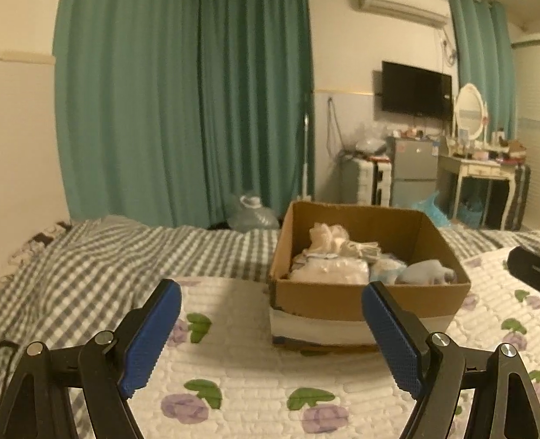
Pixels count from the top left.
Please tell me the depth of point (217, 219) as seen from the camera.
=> 2.30 m.
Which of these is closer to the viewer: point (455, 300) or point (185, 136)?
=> Point (455, 300).
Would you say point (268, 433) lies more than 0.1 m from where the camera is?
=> Yep.
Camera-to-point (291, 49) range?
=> 1.87 m.
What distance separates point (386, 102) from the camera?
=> 1.89 m.
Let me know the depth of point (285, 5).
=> 1.72 m.
